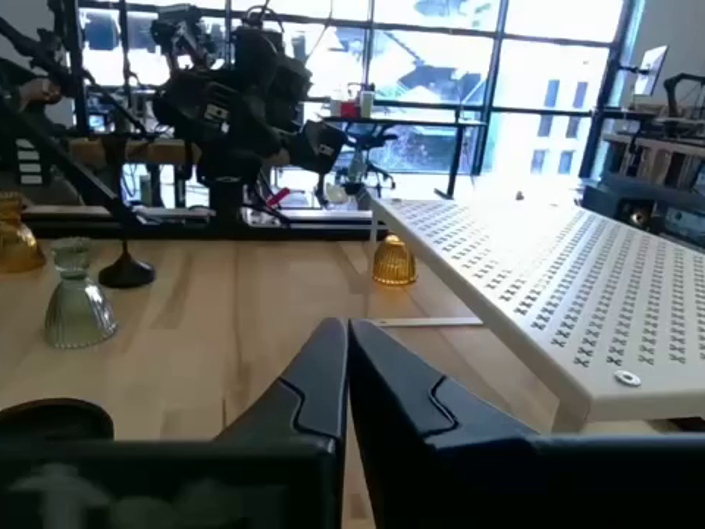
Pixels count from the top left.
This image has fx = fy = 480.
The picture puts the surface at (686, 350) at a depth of 23.5 cm.
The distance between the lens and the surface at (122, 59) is 363.7 cm.
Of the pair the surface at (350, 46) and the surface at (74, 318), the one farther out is the surface at (350, 46).
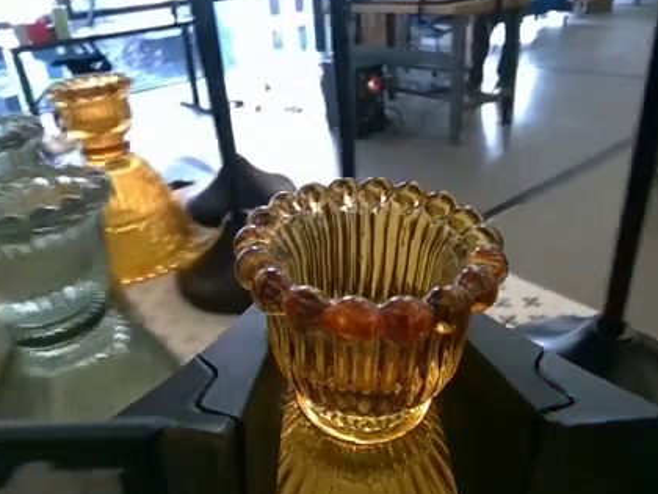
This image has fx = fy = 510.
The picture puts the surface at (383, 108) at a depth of 358.9 cm.
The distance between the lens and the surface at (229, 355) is 7.5 cm.
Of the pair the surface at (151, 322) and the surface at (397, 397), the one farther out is the surface at (151, 322).
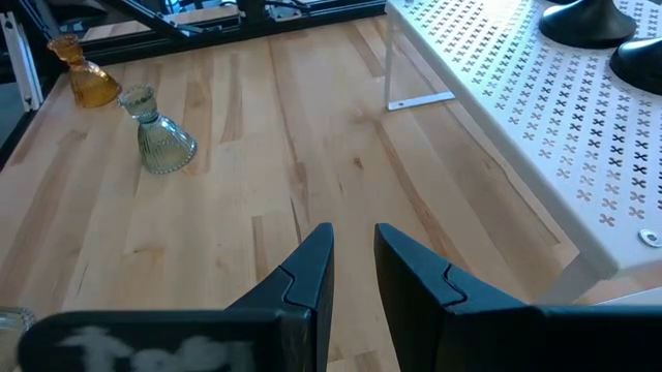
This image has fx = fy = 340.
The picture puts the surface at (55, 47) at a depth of 47.1 cm.
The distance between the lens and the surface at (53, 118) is 50.6 cm.
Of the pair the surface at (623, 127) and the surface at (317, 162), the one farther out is the surface at (317, 162).
